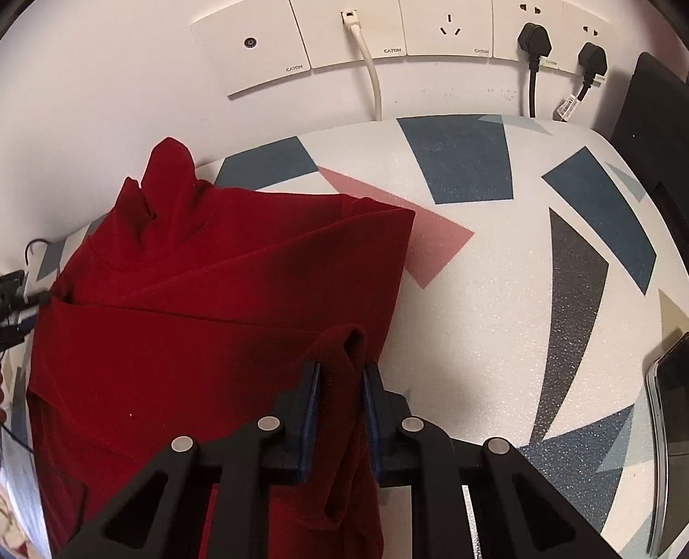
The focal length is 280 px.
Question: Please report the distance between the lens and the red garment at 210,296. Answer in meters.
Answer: approx. 0.153 m

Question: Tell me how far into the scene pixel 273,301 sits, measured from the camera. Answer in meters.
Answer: approx. 0.145 m

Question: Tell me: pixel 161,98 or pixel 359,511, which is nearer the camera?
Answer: pixel 359,511

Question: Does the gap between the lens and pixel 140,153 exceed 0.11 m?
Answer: yes

